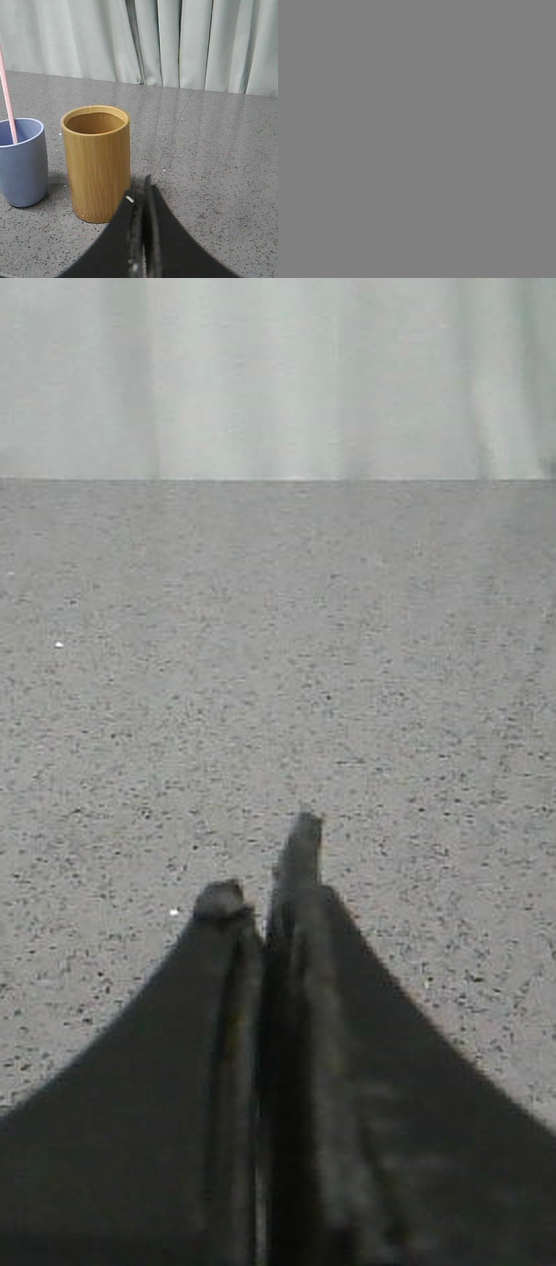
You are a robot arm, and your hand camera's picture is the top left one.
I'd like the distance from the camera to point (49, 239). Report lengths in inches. 13.7
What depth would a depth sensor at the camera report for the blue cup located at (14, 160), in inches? 13.6
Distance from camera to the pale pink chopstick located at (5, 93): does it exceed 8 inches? yes
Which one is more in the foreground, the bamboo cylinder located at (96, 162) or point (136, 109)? bamboo cylinder located at (96, 162)
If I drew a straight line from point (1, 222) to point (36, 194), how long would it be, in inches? 2.1
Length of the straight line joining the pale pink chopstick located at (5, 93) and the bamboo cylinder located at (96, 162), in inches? 6.8
